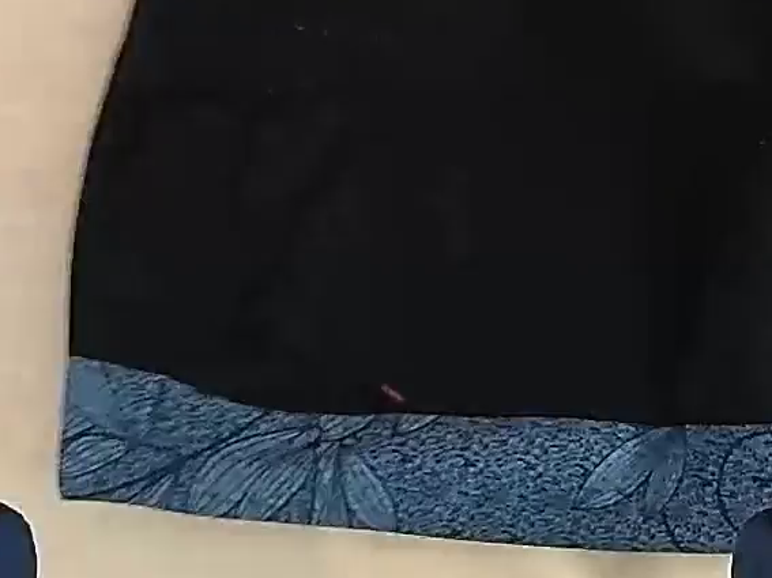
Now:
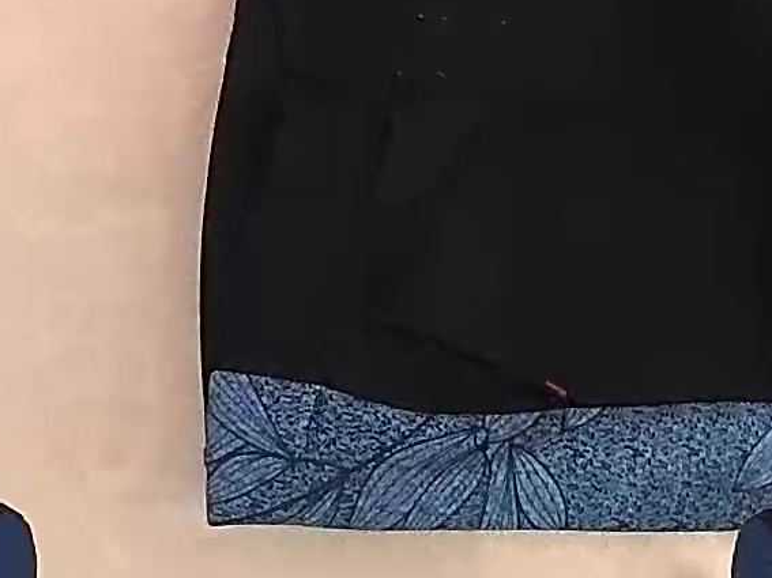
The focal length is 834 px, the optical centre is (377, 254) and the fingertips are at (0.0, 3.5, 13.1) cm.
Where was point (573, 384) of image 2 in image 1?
[413, 392]
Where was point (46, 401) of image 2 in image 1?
out of view
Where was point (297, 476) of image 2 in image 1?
[138, 459]
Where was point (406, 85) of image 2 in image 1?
[279, 93]
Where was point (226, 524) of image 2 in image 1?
[76, 499]
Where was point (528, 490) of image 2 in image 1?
[356, 490]
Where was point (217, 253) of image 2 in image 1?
[87, 247]
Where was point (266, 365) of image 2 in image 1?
[120, 355]
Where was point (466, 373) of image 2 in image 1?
[332, 381]
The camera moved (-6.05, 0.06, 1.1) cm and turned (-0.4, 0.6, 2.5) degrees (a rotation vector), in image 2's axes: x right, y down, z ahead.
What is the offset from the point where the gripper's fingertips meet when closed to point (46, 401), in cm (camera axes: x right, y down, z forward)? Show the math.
Match in image 1: out of view, so can't triangulate
Estimated depth ≈ 33.4 cm
Right of the camera ≈ -14.2 cm
Down from the camera ≈ 6.3 cm
Offset = (right, down, depth) − fingertips = (-14.2, 6.3, 33.4) − (0.0, 3.5, 13.1) = (-14.2, 2.8, 20.3) cm
Between the fingers? no
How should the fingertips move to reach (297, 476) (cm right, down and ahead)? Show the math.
Match in image 1: (138, 459)
Lens distortion: significant, but it mostly cancels in the depth
With the camera's turn undone = (138, 459) rotated by (0.4, -0.6, -2.5) degrees = (138, 464)
Shift in x = 138 − 297 = -159 px
Pixels from centre = 138 − 377 = -239 px
Depth = (focal length × move right − pixels from centre × move ahead) ÷ shift = (834 × (-6.05) − (-239) × 1.1) ÷ (-159) = (-5045.7 − (-262.9)) ÷ (-159) = -4782.8 ÷ (-159) = 30.1 cm
Right of the camera ≈ -3.0 cm
Down from the camera ≈ 8.3 cm
Offset = (right, down, depth) − fingertips = (-3.0, 8.3, 30.1) − (0.0, 3.5, 13.1) = (-3.0, 4.8, 17.0) cm
Between the fingers? no
